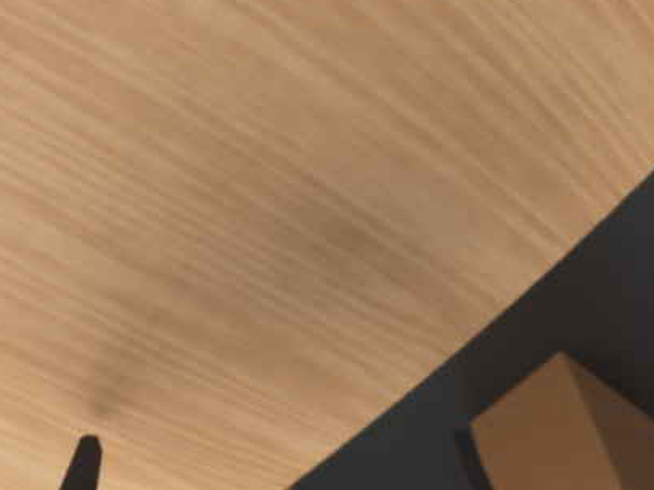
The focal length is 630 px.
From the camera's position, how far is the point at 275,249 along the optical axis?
10.9cm

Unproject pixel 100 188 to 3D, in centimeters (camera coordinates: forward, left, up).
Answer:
(9.9, 3.7, 1.0)

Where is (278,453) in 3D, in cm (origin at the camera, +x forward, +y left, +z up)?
(14.2, 1.1, -4.9)

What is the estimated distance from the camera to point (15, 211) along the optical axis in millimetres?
100

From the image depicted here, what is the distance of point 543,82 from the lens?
0.313 feet

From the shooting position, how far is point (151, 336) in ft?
0.388

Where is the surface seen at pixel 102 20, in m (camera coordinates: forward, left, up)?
(0.084, 0.032, 0.033)

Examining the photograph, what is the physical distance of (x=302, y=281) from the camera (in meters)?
0.114

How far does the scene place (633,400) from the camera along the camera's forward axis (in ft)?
4.480

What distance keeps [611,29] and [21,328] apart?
120 millimetres

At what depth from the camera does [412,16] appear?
8.8 cm

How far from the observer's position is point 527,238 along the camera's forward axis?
11.3cm

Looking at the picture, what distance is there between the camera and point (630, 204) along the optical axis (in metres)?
1.045
